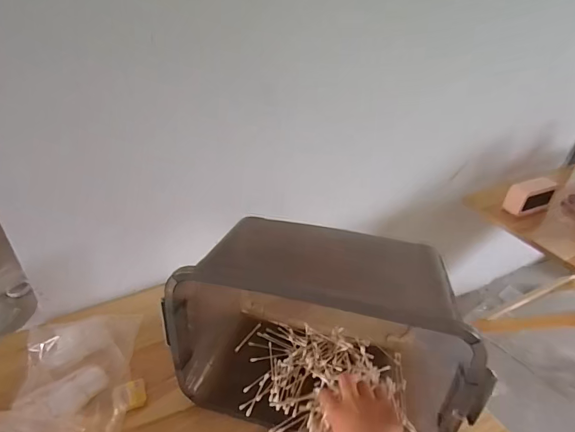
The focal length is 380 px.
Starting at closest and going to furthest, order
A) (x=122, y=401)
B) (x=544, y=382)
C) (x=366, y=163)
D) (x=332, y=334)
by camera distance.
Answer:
1. (x=122, y=401)
2. (x=332, y=334)
3. (x=366, y=163)
4. (x=544, y=382)

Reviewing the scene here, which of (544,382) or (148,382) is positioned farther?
(544,382)

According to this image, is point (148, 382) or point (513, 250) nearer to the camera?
point (148, 382)

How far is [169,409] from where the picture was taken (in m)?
0.544

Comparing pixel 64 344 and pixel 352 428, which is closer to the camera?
pixel 352 428

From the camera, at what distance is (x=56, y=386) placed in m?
0.531

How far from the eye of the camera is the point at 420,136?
1.015 meters

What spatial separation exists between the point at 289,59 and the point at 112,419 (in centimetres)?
75.9

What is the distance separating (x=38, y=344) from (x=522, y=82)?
128.5 cm

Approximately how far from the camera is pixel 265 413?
21.11 inches

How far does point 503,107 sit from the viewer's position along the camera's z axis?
42.46 inches

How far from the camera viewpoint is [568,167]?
140.8 centimetres

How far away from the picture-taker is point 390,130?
986 millimetres

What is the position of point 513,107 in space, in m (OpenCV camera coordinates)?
(0.617, -0.295, 1.090)

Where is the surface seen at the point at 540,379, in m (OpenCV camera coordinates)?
(0.826, 0.535, 1.259)

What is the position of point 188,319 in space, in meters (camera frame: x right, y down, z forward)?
(-0.138, 0.145, 0.521)

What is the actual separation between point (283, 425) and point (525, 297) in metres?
1.357

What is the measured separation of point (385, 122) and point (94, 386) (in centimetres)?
83.8

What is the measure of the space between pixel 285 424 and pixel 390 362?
20.1 centimetres

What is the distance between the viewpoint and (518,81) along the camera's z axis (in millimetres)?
1073

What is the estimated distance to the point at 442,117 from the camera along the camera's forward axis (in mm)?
1019

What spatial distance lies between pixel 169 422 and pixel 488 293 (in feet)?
4.487

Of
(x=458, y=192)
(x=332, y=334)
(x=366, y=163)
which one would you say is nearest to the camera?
(x=332, y=334)
